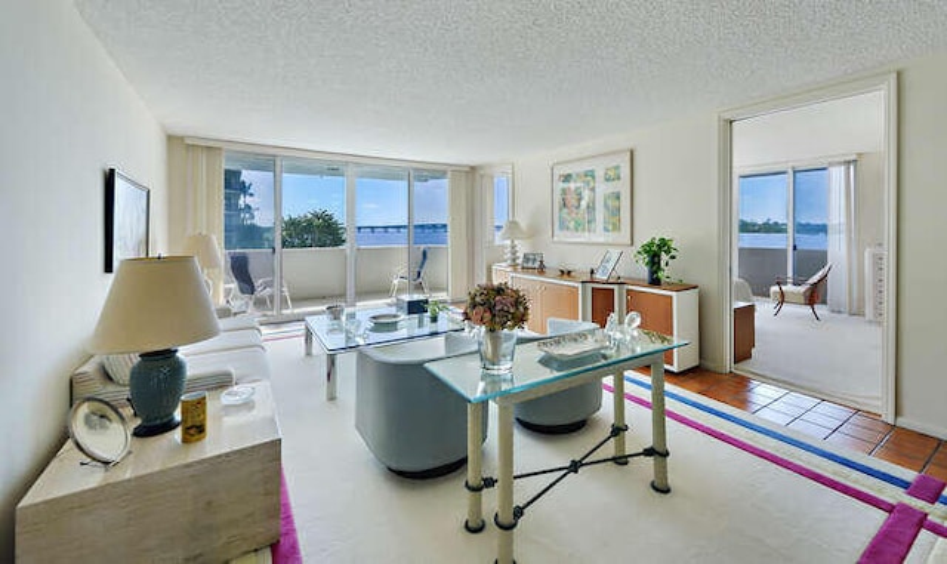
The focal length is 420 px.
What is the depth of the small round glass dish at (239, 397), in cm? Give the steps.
Endpoints: (220, 395), (254, 395)
Physical span ≈ 16.7 cm
Apparent span = 254 − 220 = 34 px
Distance from the camera = focal length × physical span / apparent span = 420 × 16.7 / 34 = 206.3 cm
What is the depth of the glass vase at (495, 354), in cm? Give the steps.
Endpoints: (497, 330), (497, 374)
Physical span ≈ 19.1 cm
Apparent span = 374 − 330 = 44 px
Distance from the camera = focal length × physical span / apparent span = 420 × 19.1 / 44 = 182.3 cm
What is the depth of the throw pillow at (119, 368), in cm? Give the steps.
Endpoints: (100, 358), (138, 358)
Physical span ≈ 19.2 cm
Apparent span = 138 − 100 = 38 px
Distance from the camera = focal length × physical span / apparent span = 420 × 19.2 / 38 = 212.2 cm
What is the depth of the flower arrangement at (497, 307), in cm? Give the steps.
Endpoints: (465, 308), (530, 308)
Physical span ≈ 27.4 cm
Apparent span = 530 − 465 = 65 px
Distance from the camera = focal length × physical span / apparent span = 420 × 27.4 / 65 = 177.0 cm
